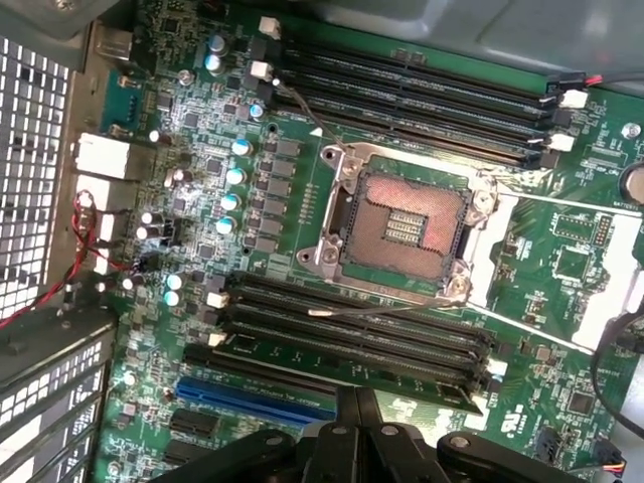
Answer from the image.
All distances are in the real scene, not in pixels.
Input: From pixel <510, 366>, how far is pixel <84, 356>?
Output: About 9.0in, straight-line.
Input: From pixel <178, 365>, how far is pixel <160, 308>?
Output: About 1.4in, straight-line.
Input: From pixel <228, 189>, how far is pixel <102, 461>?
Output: About 7.2in, straight-line.
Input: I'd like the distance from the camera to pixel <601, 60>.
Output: It's roughly 6.9in from the lens.
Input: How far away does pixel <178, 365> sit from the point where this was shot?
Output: I'd estimate 9.0in.
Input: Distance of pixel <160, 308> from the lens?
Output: It's 8.8in away.
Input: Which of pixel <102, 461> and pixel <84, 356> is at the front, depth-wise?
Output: Pixel <84, 356>.
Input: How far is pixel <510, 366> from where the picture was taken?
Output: Close to 8.7in.
